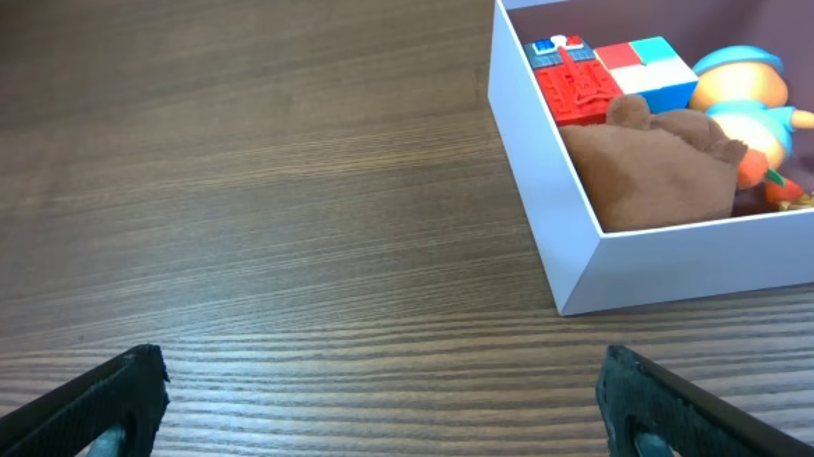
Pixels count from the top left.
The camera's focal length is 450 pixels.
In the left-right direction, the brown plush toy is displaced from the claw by fourteen centimetres to the right.
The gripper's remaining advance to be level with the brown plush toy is fourteen centimetres.
